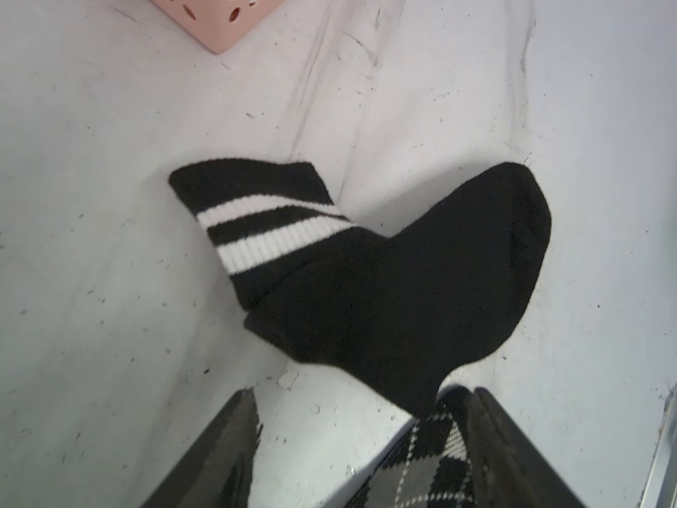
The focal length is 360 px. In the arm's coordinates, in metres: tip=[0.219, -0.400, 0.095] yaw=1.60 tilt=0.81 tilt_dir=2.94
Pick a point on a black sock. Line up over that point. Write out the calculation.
Black sock: pixel (408, 305)
Spot straight below the gripper: (311, 370)
Error right in the picture ≈ 0.038 m
Error up in the picture ≈ 0.027 m
Picture right, in the arm's axes = (cos(yaw), sin(yaw)) = (cos(1.60), sin(1.60)) = (-0.029, 1.000)
Picture up, in the arm's axes = (-sin(yaw), cos(yaw)) = (-1.000, -0.029)
Move = error right × picture right + error up × picture up = 0.038 × (-0.029, 1.000) + 0.027 × (-1.000, -0.029) = (-0.028, 0.037) m
Target = tip + move = (0.219, -0.400) + (-0.028, 0.037) = (0.191, -0.363) m
Distance to move = √((-0.028)² + 0.037²) = 0.046 m
Lined up before the move (within 0.02 m)? 0.046 ≥ 0.02, so no
